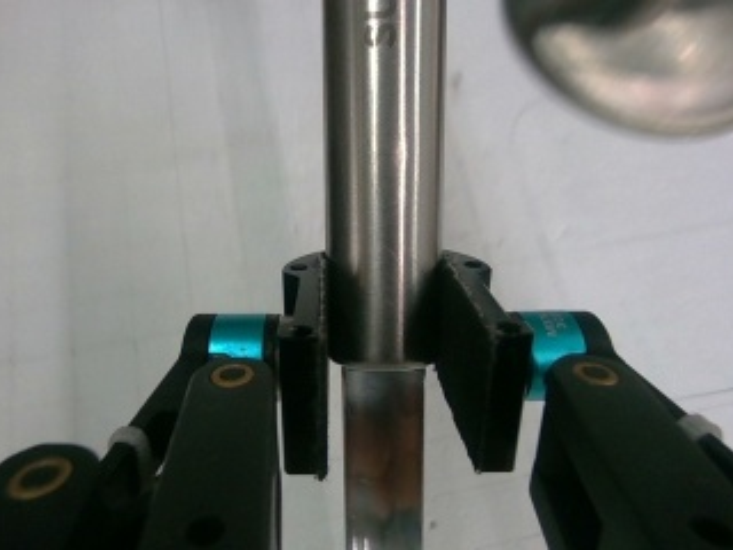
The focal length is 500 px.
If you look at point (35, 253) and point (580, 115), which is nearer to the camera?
point (35, 253)

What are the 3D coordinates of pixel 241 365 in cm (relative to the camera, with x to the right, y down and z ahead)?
(-1.8, 1.3, 7.1)

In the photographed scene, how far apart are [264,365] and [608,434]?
0.148 feet

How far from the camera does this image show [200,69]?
233 mm

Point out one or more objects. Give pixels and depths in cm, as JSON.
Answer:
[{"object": "steel rod", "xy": [383, 173], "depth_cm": 9.0}]

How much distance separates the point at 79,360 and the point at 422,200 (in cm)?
16.1

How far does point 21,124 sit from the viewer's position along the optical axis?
0.216m

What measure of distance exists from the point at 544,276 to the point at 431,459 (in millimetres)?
88

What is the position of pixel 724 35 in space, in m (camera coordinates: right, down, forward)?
(0.175, -0.118, 0.257)

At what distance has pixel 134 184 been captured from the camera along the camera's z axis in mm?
211

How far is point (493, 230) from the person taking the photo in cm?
21.8

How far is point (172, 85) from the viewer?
8.99 inches

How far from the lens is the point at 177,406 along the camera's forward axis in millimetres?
70

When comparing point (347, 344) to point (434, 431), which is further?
point (434, 431)

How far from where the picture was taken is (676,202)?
0.230 m

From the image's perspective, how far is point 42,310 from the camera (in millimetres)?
191

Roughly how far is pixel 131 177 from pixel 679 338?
0.239 meters

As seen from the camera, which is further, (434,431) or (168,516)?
(434,431)
